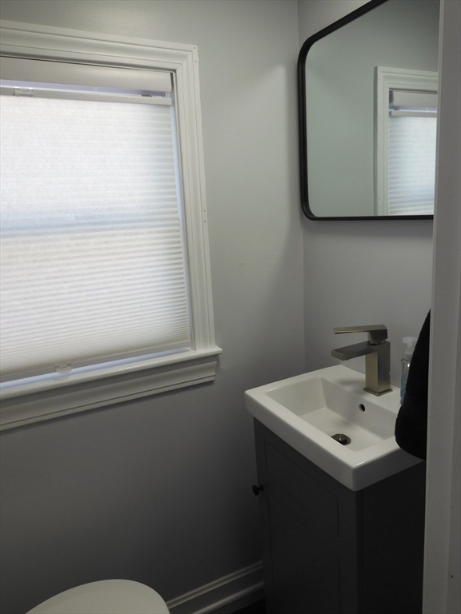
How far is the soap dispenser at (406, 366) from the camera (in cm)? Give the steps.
Opposite edges: (406, 336), (402, 403)
Physical span ≈ 15.0 cm
Span in the image = sqrt((406 - 402)^2 + (403 - 336)^2) = 67 px
Focal length ≈ 430 px
Depth = focal length * physical span / span in the image = 430 * 15.0 / 67 = 96.3 cm
